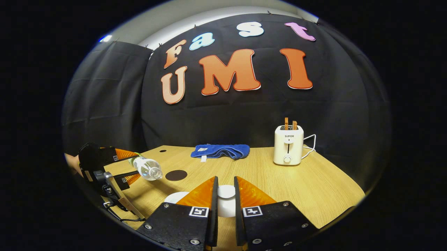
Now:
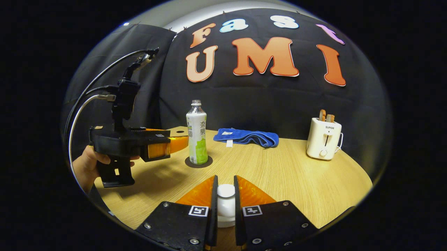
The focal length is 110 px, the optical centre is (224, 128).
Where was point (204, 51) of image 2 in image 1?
[176, 72]
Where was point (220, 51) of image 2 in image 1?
[190, 71]
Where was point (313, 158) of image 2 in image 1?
[280, 165]
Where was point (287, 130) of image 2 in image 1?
[257, 140]
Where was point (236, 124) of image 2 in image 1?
[211, 140]
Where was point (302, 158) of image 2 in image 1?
[268, 166]
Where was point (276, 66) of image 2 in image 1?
[238, 82]
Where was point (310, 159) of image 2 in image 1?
[277, 166]
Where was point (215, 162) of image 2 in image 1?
[188, 176]
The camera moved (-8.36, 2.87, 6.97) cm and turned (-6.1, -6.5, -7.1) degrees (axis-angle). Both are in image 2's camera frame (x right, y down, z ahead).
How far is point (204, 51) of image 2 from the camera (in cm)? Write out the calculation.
Same point in image 1: (176, 72)
Lens distortion: too large to triangulate
Depth ≈ 56.9 cm
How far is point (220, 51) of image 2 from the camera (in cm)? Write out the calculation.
Same point in image 1: (190, 71)
Lens distortion: too large to triangulate
Depth ≈ 53.0 cm
